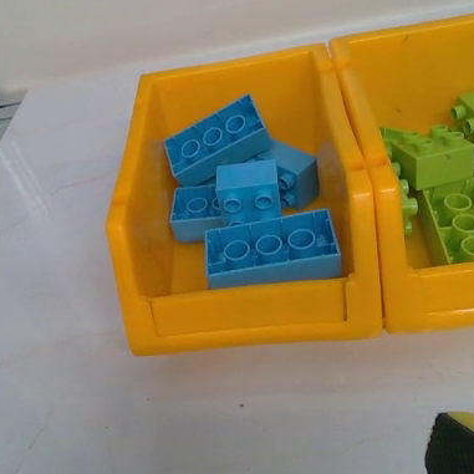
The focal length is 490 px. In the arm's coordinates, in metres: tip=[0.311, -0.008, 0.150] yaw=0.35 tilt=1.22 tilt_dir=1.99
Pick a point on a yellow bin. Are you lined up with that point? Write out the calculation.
Yellow bin: at (472, 310)
Going straight down, the gripper lands: below the image
Error right in the image ≈ 0.108 m
Error up in the image ≈ 0.088 m
Image right, in the arm's axes = (cos(yaw), sin(yaw)) = (cos(0.35), sin(0.35)) = (0.939, 0.343)
Image up, in the arm's axes = (-sin(yaw), cos(yaw)) = (-0.343, 0.939)
Move = error right × image right + error up × image up = 0.108 × (0.939, 0.343) + 0.088 × (-0.343, 0.939) = (0.071, 0.120) m
Goal = tip + move = (0.311, -0.008) + (0.071, 0.120) = (0.382, 0.112) m
Length of the move = √(0.071² + 0.120²) = 0.139 m
Lined up (within 0.02 m)? 0.139 ≥ 0.02, so no
